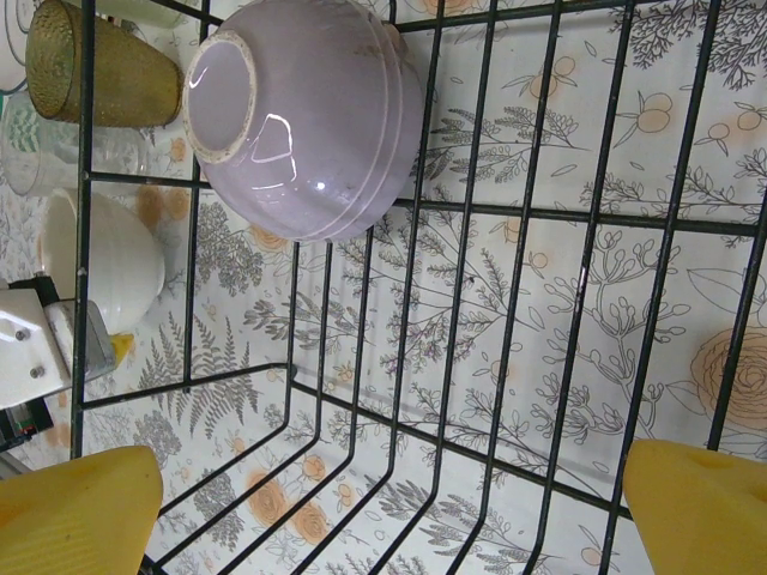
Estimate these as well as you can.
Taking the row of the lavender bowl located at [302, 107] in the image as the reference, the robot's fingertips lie below it.
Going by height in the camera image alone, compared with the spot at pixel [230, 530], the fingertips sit higher.
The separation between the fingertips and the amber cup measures 33 centimetres.
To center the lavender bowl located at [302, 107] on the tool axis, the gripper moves 3 centimetres to the left and 6 centimetres up.
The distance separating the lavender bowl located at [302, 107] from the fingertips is 13 centimetres.
